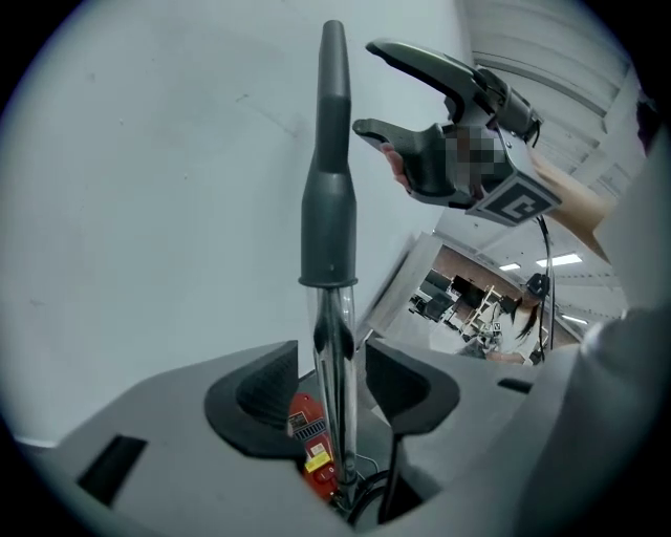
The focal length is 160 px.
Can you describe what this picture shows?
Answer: A fisheye view past a gripper's dark jaws shows a shiny metal tube with a dark grey tapered nozzle on it, while another hand-held gripper is raised nearby in a room with a pale wall.
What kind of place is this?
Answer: An indoor workspace, beside a plain pale wall
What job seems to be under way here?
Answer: Handling a vacuum-like tube and nozzle, perhaps attaching or removing the nozzle
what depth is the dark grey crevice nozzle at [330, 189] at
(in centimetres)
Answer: 8.4 cm
